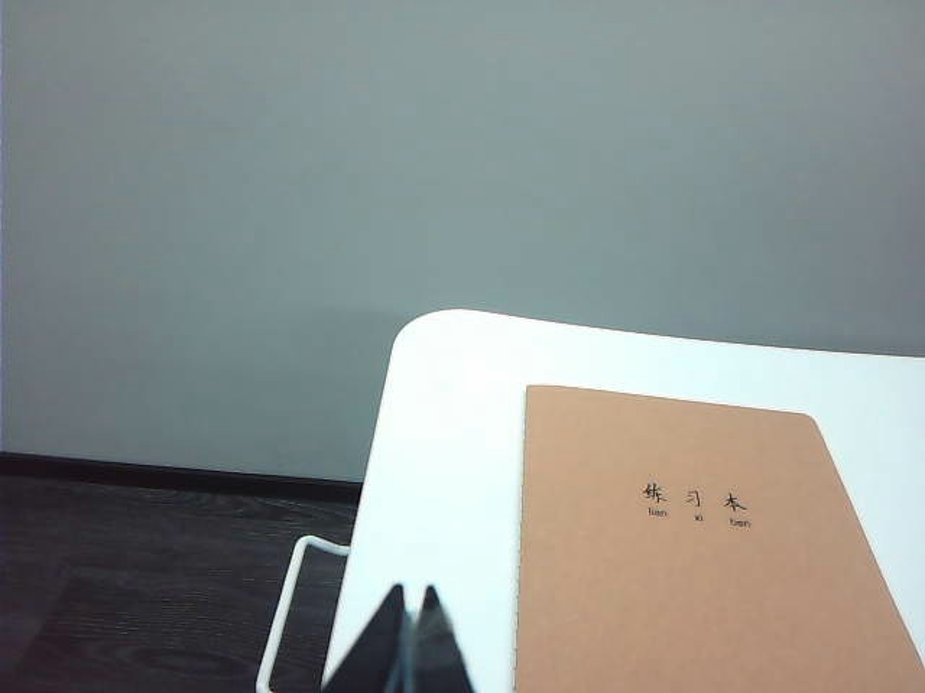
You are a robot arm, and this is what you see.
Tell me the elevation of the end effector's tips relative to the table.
188 millimeters

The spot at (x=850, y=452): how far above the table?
0 millimeters

